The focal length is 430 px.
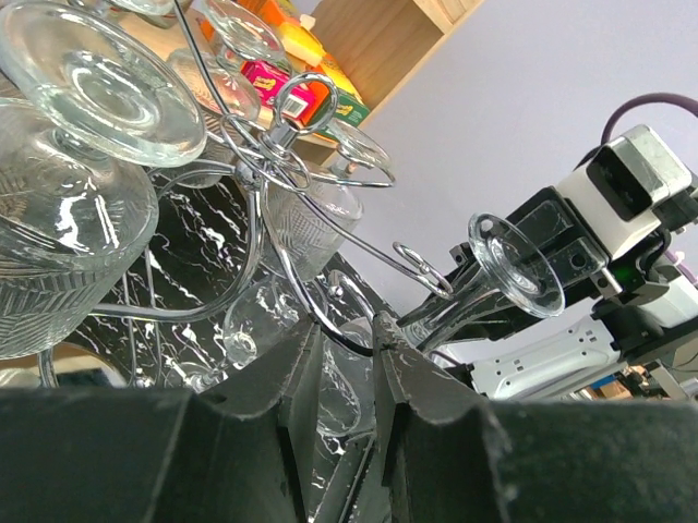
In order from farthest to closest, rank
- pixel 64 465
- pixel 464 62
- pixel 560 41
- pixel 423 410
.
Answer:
1. pixel 464 62
2. pixel 560 41
3. pixel 423 410
4. pixel 64 465

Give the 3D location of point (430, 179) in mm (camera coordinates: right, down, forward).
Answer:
(154, -167, 822)

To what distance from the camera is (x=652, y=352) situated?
0.54 meters

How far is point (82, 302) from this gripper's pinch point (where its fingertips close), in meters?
0.11

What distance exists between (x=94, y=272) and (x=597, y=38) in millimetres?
780

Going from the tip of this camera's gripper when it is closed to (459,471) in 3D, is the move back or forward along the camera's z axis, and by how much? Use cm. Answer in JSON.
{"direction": "back", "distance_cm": 10.3}

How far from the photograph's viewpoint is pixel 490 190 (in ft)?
2.60

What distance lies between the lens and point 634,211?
24.2cm

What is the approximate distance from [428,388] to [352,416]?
1.858 ft

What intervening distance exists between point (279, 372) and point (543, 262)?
0.694ft

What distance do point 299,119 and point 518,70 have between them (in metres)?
0.40

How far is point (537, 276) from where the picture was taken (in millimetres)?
244

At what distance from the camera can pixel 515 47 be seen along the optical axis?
0.70 metres

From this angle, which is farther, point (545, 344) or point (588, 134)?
point (588, 134)

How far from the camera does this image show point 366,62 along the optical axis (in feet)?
2.02

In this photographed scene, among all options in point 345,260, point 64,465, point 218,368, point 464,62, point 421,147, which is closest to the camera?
point 64,465

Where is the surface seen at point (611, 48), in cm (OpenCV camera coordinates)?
(40.6, -33.8, 65.4)

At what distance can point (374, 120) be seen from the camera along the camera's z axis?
820mm

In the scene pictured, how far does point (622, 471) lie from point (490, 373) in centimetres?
62.0

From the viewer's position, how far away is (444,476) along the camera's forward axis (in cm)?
5.1

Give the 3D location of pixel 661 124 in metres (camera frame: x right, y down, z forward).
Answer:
(0.471, -0.214, 0.637)

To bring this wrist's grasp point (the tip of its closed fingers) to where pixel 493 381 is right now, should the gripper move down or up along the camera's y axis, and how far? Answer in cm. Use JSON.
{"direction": "down", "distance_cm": 14.5}

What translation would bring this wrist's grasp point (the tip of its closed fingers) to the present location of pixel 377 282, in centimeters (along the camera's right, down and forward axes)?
(6.2, 1.9, 79.5)

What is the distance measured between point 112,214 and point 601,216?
0.863 ft

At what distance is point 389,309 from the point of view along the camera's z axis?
2.993ft

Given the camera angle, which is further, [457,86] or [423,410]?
[457,86]

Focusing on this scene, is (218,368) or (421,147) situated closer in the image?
(218,368)
